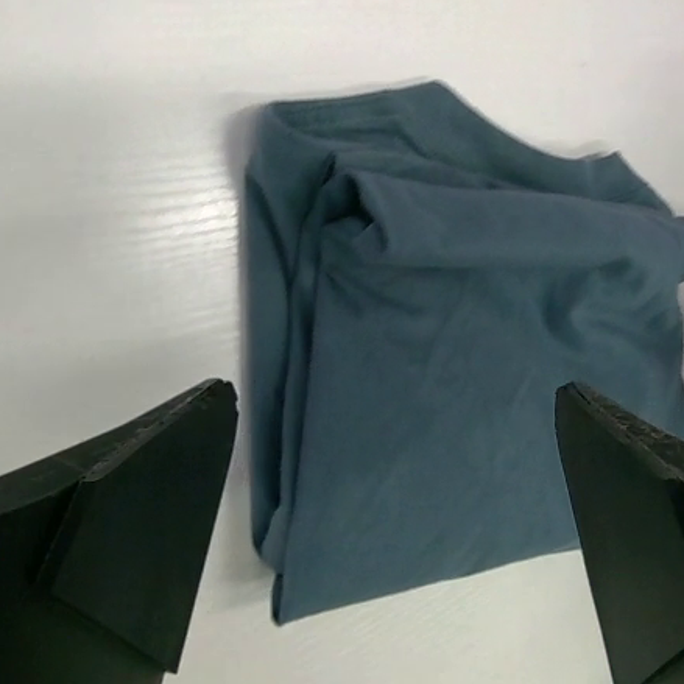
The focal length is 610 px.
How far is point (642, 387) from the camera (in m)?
0.319
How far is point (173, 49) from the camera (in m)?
0.207
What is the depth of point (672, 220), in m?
0.307
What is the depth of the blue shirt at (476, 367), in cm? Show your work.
Physical size ≈ 20.4 cm
Opposite edges: (466, 105), (484, 569)
Apparent size = √((484 − 466)² + (569 − 105)²) = 464 px
Depth = focal length × physical size ÷ apparent size = 610 × 20.4 ÷ 464 = 26.8 cm
